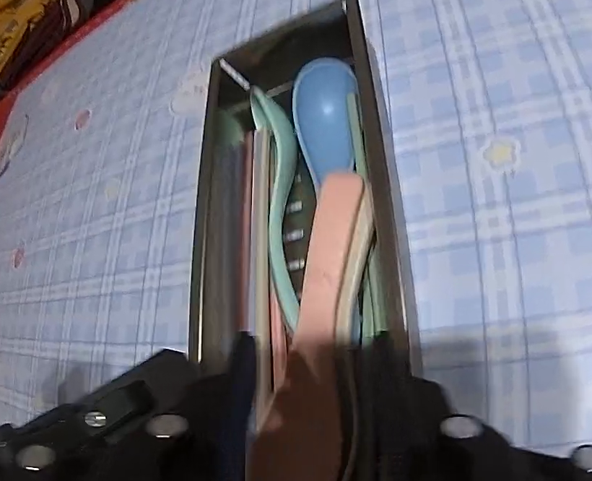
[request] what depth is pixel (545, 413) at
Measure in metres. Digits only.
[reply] 0.138
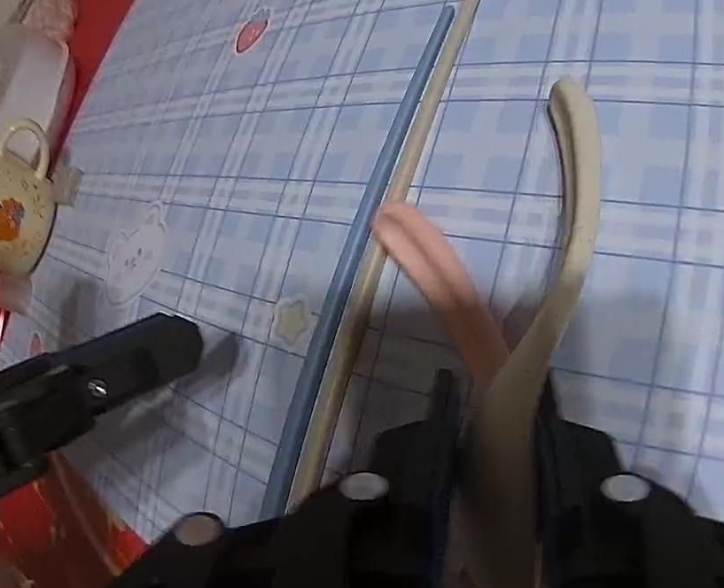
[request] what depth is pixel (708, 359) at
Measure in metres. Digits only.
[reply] 0.118
